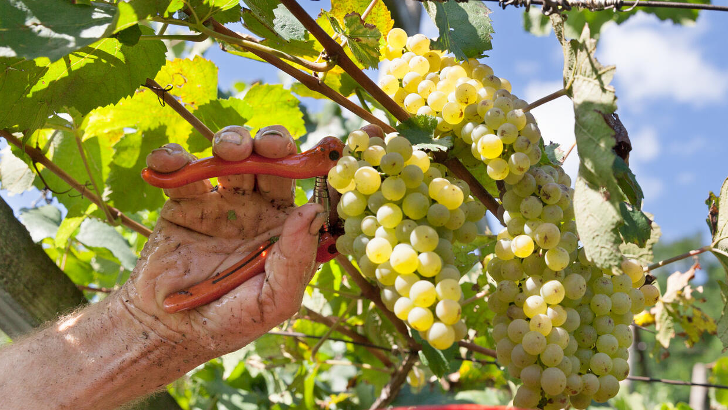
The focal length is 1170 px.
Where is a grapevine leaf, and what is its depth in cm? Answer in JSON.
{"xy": [599, 156], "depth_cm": 65.6}
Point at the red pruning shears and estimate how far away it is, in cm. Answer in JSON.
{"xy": [262, 168], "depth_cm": 70.5}
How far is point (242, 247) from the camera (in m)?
0.775
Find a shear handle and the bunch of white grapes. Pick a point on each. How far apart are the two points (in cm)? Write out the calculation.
Shear handle: at (255, 166), depth ≈ 70.3 cm
Bunch of white grapes: at (534, 239), depth ≈ 69.0 cm
Difference in the image plane ≈ 17.3 cm
Depth difference = 70.3 - 69.0 = 1.3 cm
Distance = √(difference in the image plane² + depth difference²) = √(17.3² + 1.3²) = 17.3 cm
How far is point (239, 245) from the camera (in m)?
0.778
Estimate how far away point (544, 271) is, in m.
0.698
